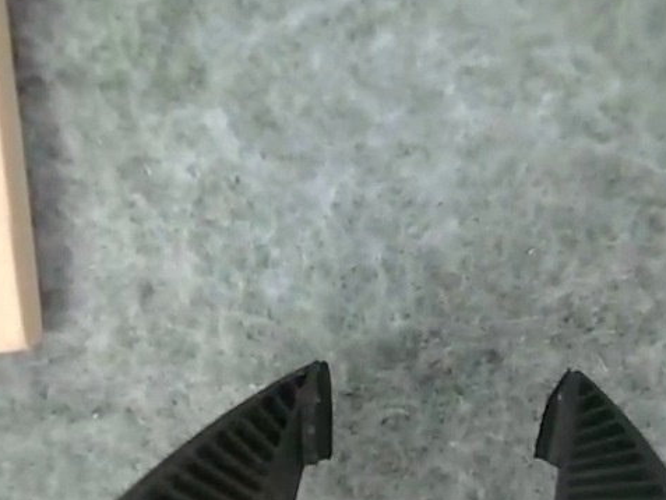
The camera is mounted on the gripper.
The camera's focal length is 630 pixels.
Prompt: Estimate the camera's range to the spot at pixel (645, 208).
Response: 12.7 cm

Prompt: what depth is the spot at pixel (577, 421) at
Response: 10.5 cm

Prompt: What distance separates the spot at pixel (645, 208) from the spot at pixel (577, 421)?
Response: 4.9 cm

